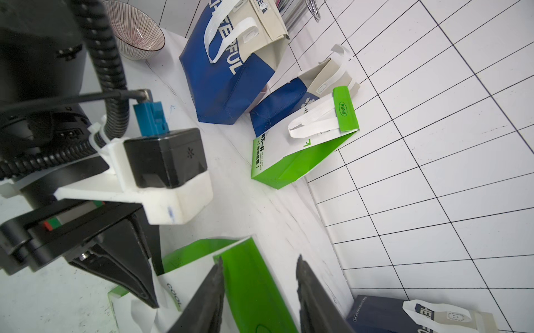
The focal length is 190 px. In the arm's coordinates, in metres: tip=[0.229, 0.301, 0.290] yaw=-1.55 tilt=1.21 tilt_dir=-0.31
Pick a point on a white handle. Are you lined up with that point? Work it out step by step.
White handle: pixel (247, 25)
Spot straight below the gripper: (260, 272)
Error right in the picture: about -0.001 m
Error up in the picture: about 0.376 m
Picture right, in the arm's axes = (cos(yaw), sin(yaw)) = (cos(-1.55), sin(-1.55)) = (0.021, -1.000)
Picture up, in the arm's axes = (-sin(yaw), cos(yaw)) = (1.000, 0.021)
Move = error right * picture right + error up * picture up = -0.001 * (0.021, -1.000) + 0.376 * (1.000, 0.021) = (0.376, 0.009) m
New position = tip + move = (0.229, 0.301) + (0.376, 0.009) = (0.605, 0.310) m
Length of the move = sqrt(0.376^2 + 0.009^2) = 0.376 m
Lined up (within 0.02 m)? 0.376 >= 0.02, so no
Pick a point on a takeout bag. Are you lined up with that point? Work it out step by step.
Takeout bag: pixel (238, 42)
Spot straight below the gripper: (260, 272)
Error right in the picture: about -0.001 m
Error up in the picture: about 0.367 m
Picture right, in the arm's axes = (cos(yaw), sin(yaw)) = (cos(-1.55), sin(-1.55)) = (0.021, -1.000)
Picture up, in the arm's axes = (-sin(yaw), cos(yaw)) = (1.000, 0.021)
Move = error right * picture right + error up * picture up = -0.001 * (0.021, -1.000) + 0.367 * (1.000, 0.021) = (0.367, 0.009) m
New position = tip + move = (0.229, 0.301) + (0.367, 0.009) = (0.596, 0.310) m
Length of the move = sqrt(0.367^2 + 0.009^2) = 0.367 m
Lined up (within 0.02 m)? 0.367 >= 0.02, so no
